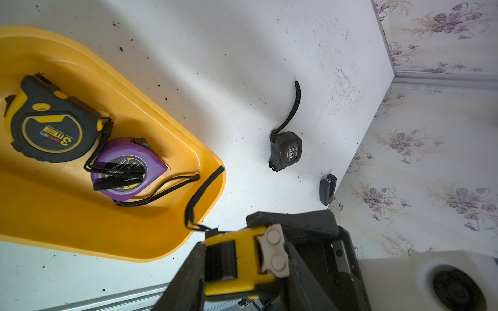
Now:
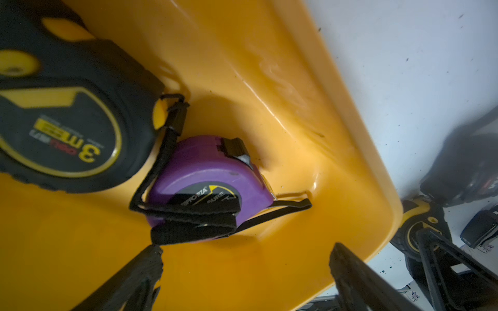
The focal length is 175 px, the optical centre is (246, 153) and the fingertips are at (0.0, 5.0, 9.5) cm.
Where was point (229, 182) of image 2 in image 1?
[137, 156]
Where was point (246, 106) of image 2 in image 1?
[147, 123]
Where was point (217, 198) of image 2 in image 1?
[132, 165]
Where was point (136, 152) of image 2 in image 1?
[87, 141]
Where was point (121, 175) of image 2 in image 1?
[79, 151]
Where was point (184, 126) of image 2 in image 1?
[112, 132]
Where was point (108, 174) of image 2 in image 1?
[73, 151]
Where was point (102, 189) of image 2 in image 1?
[69, 159]
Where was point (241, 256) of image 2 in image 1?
[159, 220]
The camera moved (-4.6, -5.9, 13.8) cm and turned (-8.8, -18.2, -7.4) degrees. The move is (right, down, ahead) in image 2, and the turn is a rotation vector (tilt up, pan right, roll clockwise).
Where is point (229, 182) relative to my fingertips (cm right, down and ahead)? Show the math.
Same point in image 1: (137, 156)
Lens distortion: small
Without the rotation = (137, 156) rotated by (8.8, 18.2, 7.4) degrees = (204, 121)
Parallax in y = 121 - 182 = -61 px
Pixels from centre = 121 - 153 = -32 px
Depth = (focal length · move down - pixels from centre · move ahead) / parallax = (175 · (-5.9) - (-32) · 13.8) / (-61) = (-1032.5 - (-441.6)) / (-61) = -590.9 / (-61) = 9.7 cm
Right of the camera = (x - centre x) · depth / focal length = (229 - 246) · 9.7 / 175 = -0.9 cm
Down from the camera = (y - centre y) · depth / focal length = (182 - 153) · 9.7 / 175 = 1.6 cm
From the fingertips = (right, down, depth) - fingertips = (-0.9, 1.6, 9.7) - (0.0, 5.0, 9.5) = (-0.9, -3.4, 0.2) cm
Is that point where the fingertips would close? no
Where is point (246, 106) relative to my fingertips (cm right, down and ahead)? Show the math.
Same point in image 1: (147, 123)
Lens distortion: small
Without the rotation = (147, 123) rotated by (8.8, 18.2, 7.4) degrees = (214, 91)
Parallax in x = 214 - 246 = -32 px
Pixels from centre = 214 - 246 = -32 px
Depth = (focal length · move right - pixels from centre · move ahead) / parallax = (175 · (-4.6) - (-32) · 13.8) / (-32) = (-805 - (-441.6)) / (-32) = -363.4 / (-32) = 11.4 cm
Right of the camera ≈ 0.0 cm
Down from the camera ≈ -2.8 cm
From the fingertips = (right, down, depth) - fingertips = (0.0, -2.8, 11.4) - (0.0, 5.0, 9.5) = (0.0, -7.8, 1.9) cm
Is that point where the fingertips would close? no
